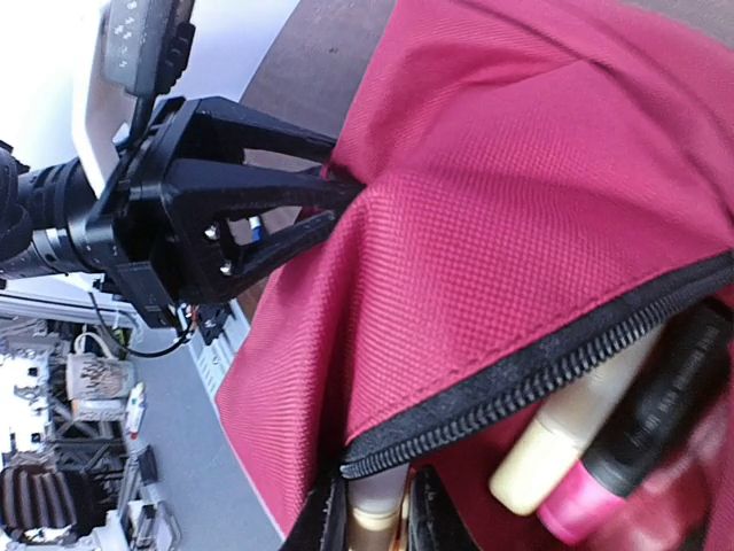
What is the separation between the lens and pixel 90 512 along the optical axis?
65.81 inches

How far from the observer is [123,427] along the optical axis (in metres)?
0.71

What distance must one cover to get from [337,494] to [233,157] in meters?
0.15

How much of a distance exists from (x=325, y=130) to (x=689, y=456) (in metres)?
0.39

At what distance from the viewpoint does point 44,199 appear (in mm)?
134

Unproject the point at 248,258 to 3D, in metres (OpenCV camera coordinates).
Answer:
(-0.054, -0.006, 0.163)

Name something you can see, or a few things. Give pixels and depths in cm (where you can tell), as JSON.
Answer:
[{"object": "cream-coloured tube", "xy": [376, 505], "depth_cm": 7.8}, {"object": "pink-and-black marker", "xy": [642, 448]}]

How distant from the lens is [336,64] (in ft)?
1.29

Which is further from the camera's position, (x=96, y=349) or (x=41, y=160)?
(x=96, y=349)

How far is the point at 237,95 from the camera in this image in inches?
22.43

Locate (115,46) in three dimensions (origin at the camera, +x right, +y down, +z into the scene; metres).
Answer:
(-0.081, -0.071, 0.089)

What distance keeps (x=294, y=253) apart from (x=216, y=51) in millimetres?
526

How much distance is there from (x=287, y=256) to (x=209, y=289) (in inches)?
1.43

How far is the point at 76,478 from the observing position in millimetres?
1811

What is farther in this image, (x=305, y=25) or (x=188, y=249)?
(x=305, y=25)

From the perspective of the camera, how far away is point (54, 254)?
14.2 centimetres

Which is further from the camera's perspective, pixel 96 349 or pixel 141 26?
pixel 96 349

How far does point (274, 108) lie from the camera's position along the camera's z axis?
46.0 centimetres
